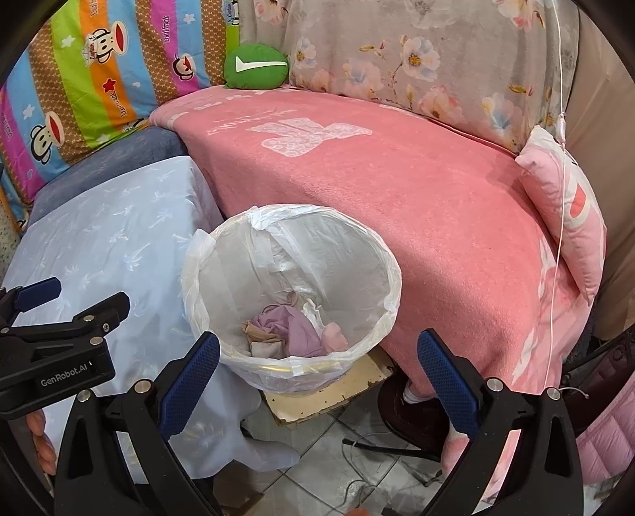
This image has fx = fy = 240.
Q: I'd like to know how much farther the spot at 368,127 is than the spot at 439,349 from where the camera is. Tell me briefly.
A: Estimated 47.3 centimeters.
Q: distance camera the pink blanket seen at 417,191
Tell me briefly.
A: Maybe 36.5 centimeters.
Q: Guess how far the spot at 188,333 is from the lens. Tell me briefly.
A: 22.7 centimeters.
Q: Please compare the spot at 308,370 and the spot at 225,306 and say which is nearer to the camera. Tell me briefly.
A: The spot at 308,370, I think.
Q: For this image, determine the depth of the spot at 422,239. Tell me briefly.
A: Estimated at 29.3 centimeters.
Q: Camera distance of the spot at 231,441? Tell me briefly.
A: Depth: 16.9 centimeters.
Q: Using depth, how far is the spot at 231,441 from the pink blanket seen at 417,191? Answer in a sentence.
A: I'd say 41.5 centimeters.
